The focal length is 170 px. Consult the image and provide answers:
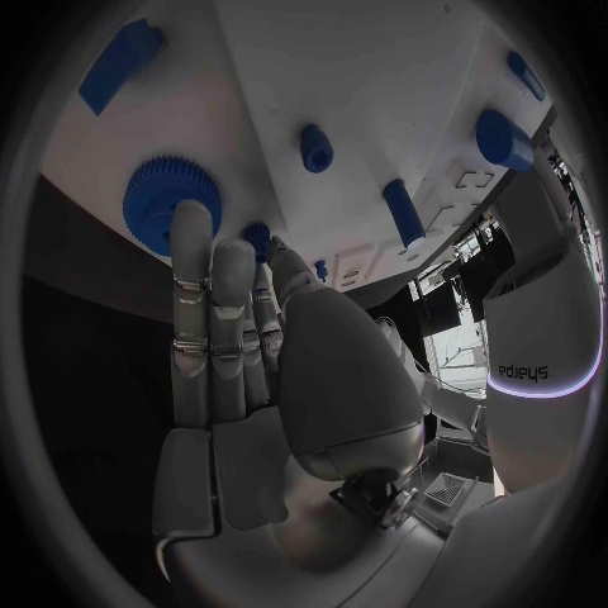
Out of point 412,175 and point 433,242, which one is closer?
point 412,175

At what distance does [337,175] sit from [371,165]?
0.071 feet

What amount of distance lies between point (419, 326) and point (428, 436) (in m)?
0.781

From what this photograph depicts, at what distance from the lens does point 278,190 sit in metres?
0.088

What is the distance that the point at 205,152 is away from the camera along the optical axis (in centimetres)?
6.5

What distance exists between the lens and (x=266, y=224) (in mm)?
127

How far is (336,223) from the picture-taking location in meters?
0.130

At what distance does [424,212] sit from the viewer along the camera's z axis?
143 mm

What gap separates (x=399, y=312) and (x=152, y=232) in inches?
64.11

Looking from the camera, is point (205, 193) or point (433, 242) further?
point (433, 242)

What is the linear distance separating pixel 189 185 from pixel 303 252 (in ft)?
0.412

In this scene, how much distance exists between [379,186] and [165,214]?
0.130 meters

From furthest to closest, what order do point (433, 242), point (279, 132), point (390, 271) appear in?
point (390, 271) > point (433, 242) > point (279, 132)

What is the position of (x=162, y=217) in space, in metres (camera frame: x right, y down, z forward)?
(-0.070, -0.035, 0.066)

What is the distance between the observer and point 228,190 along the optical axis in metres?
0.091

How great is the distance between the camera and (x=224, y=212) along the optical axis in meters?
0.104

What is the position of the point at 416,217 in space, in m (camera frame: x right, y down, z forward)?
(0.075, -0.044, 0.089)

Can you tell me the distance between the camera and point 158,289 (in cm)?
16.2

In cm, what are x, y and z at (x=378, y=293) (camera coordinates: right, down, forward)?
(23.6, -2.3, 48.0)

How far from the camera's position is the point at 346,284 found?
0.295m

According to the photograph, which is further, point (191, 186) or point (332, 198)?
point (332, 198)

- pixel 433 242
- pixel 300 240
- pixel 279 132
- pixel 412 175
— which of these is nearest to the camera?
pixel 279 132

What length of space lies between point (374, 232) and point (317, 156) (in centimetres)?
13.8
